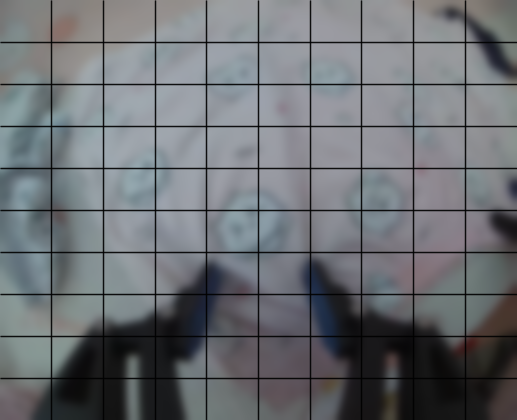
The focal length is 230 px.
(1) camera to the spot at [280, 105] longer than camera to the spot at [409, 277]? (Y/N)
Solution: Y.
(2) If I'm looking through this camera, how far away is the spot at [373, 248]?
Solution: It's 10.3 cm away.
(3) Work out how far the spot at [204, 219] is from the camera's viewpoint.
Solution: 11.4 cm or so.
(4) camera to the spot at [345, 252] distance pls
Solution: I'd say 10.5 cm.
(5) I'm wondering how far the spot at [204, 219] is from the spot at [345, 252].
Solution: They're about 7.3 cm apart.
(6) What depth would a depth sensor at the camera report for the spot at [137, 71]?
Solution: Looks like 14.7 cm.
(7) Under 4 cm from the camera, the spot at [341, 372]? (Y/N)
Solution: N.
